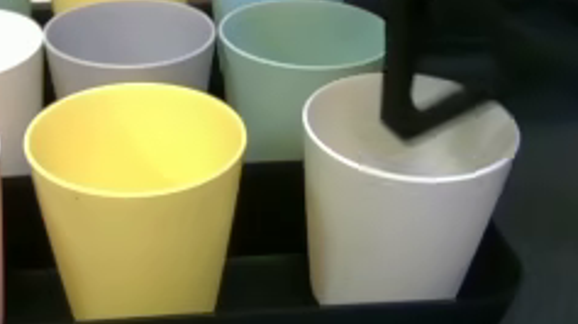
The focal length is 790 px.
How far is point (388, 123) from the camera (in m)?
0.265
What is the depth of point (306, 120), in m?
0.278
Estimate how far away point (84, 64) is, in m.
0.321
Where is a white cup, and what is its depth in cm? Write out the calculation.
Position in the image: (401, 193)
Edges: (306, 190), (503, 183)
Span in the image = √((503 - 306)² + (190 - 183)²) = 197 px
Real span ≈ 6.6 cm
Depth = focal length × real span / span in the image = 790 × 6.6 / 197 = 26.5 cm
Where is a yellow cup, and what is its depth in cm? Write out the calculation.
Position in the image: (135, 144)
Edges: (135, 84), (135, 315)
Span in the image = 315 - 84 = 231 px
Real span ≈ 8.6 cm
Depth = focal length × real span / span in the image = 790 × 8.6 / 231 = 29.4 cm
